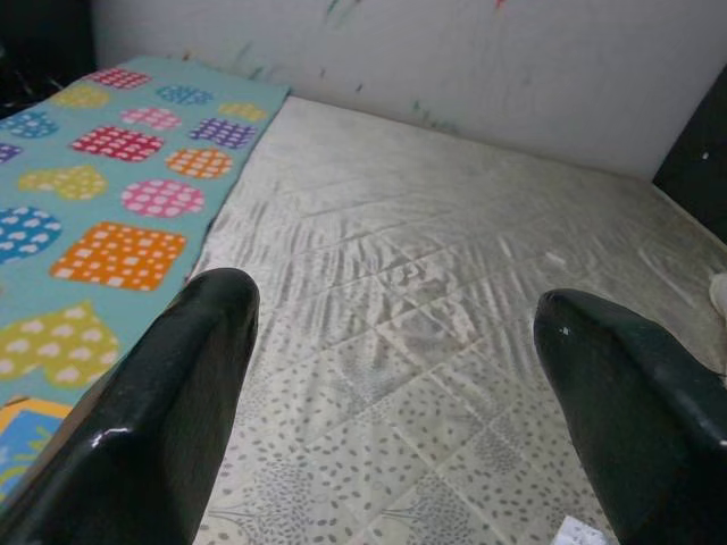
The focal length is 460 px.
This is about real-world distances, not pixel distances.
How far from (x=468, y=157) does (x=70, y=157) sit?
97.6 centimetres

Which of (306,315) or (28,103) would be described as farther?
(28,103)

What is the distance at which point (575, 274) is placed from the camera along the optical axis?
91.1 cm

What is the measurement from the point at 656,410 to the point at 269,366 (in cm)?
51.6

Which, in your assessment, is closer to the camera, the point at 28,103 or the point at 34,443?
the point at 34,443

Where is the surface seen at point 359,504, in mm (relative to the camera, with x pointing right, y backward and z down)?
(-9, -440, 220)

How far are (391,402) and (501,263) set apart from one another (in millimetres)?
431

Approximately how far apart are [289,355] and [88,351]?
8.68 inches

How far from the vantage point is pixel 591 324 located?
0.082 meters

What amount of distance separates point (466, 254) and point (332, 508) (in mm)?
551

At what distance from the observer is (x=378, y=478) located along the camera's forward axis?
0.466 meters

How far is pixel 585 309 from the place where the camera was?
8.7cm

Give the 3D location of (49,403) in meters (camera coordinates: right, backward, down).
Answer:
(-0.307, -0.441, 0.124)

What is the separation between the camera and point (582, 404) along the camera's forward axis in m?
0.083

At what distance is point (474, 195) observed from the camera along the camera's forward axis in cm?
110.7

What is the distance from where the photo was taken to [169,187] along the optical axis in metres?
0.806

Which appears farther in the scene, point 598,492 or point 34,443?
point 34,443

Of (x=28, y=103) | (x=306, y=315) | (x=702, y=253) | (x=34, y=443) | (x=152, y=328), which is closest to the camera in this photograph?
(x=152, y=328)

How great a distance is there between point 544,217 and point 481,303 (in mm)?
467

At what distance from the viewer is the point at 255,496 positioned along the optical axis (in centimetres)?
42.4

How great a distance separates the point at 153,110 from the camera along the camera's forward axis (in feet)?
3.430

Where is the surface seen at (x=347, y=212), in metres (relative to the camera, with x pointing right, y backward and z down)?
(-0.043, -0.890, -0.118)

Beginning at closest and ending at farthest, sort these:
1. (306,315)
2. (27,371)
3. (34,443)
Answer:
(34,443) → (27,371) → (306,315)
